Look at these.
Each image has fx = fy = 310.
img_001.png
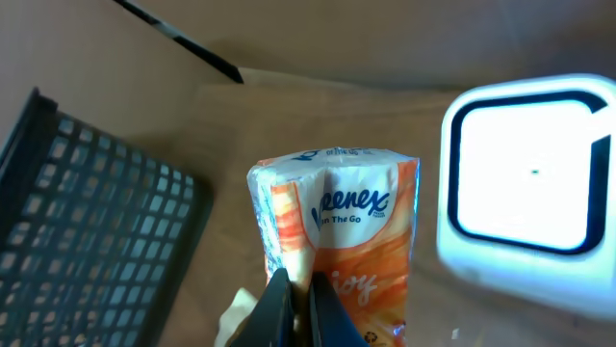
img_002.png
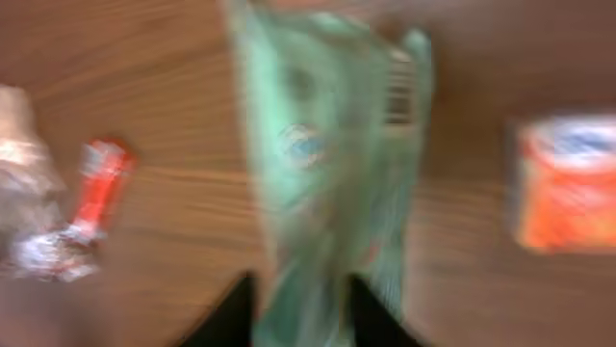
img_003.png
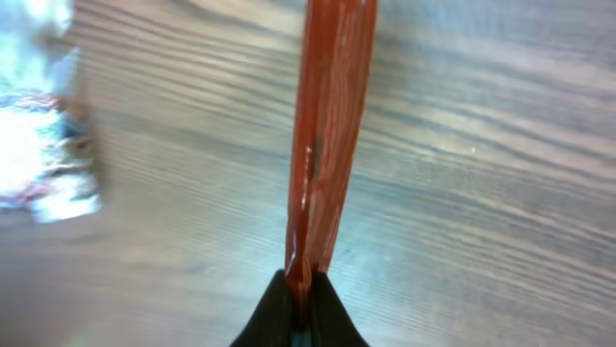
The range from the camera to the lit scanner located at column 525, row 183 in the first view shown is 17 centimetres.
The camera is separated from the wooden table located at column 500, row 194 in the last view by 15 centimetres.
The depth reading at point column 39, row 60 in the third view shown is 16 centimetres.
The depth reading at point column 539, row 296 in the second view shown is 22 centimetres.
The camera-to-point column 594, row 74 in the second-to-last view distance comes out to 16 centimetres.
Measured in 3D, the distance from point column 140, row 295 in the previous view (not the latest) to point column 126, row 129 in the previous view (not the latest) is 22 centimetres.
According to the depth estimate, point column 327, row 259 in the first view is 9 centimetres from the camera.
